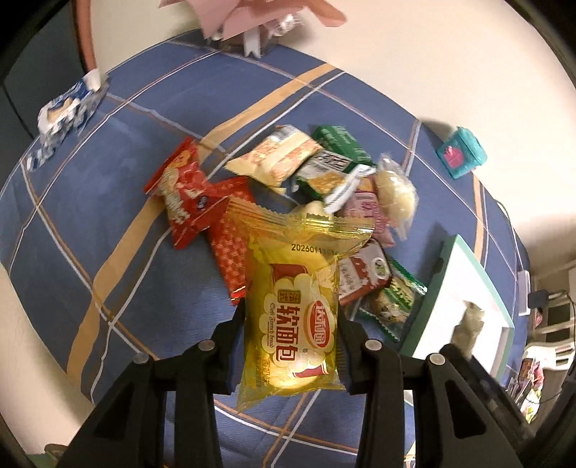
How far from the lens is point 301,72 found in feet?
1.072

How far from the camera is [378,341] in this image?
77 millimetres

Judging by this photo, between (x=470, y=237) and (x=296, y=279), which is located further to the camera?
(x=470, y=237)

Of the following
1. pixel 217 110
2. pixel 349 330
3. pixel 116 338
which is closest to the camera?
pixel 349 330

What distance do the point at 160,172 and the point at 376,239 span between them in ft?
0.710

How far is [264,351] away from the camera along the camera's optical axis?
0.084 meters

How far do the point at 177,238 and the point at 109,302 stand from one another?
0.099 metres

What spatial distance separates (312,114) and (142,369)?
13.61 inches

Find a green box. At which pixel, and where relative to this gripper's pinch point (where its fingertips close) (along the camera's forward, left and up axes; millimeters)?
(340, 144), offset (109, -64, 157)

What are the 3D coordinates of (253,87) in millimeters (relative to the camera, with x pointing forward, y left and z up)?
(284, 54, 255)

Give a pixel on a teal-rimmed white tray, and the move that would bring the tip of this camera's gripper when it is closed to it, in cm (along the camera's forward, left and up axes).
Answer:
(441, 268), offset (10.9, -20.2, 0.7)

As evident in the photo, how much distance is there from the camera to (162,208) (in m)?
0.199

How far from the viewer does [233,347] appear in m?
0.076

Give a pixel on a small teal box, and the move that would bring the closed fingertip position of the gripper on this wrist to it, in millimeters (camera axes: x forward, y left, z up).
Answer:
(461, 153), offset (163, -328, 211)

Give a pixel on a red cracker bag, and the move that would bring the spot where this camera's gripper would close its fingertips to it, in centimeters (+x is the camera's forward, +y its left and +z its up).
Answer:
[179, 193], offset (3.3, 8.9, 7.9)

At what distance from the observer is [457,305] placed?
0.805 ft

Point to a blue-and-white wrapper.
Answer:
(64,112)

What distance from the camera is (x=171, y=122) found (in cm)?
23.2

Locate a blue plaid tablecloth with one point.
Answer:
(118,202)

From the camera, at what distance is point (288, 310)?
0.283ft

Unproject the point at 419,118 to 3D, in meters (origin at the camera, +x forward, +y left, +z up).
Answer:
(0.374, -0.298, 0.290)

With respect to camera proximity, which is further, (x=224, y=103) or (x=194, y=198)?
(x=224, y=103)

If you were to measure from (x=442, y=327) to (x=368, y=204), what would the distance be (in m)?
0.197
